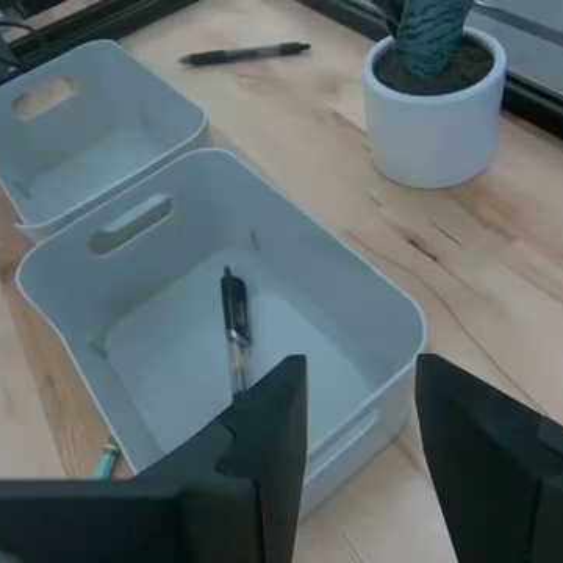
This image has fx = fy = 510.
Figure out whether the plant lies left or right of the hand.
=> Right.
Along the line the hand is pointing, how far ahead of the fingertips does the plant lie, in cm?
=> About 24.0 cm.
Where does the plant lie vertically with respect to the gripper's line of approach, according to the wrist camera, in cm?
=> Up by 8.8 cm.
